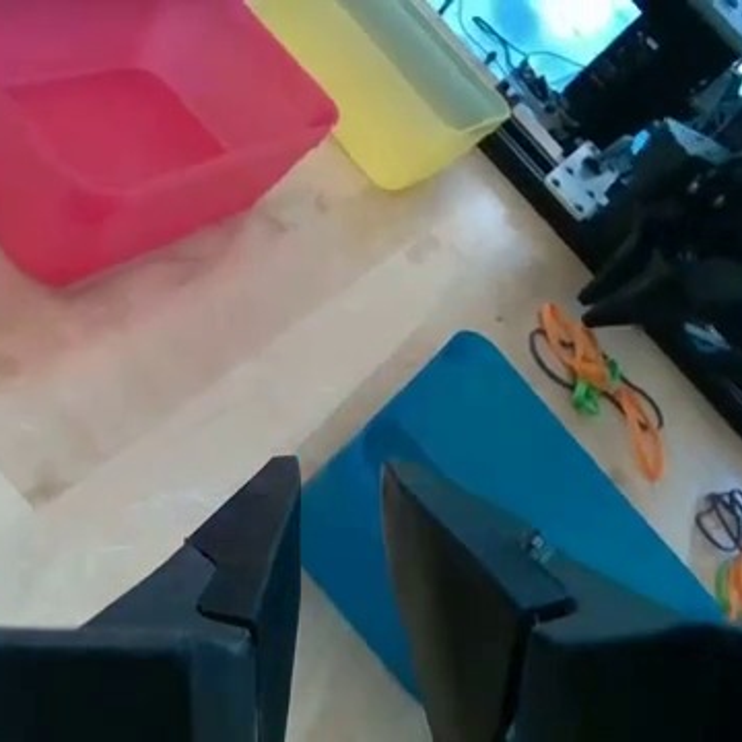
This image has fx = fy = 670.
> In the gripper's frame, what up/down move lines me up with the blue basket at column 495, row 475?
0.108 m down
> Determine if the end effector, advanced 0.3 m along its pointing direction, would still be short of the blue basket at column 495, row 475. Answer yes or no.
no
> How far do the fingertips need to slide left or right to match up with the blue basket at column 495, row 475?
0.102 m to the right
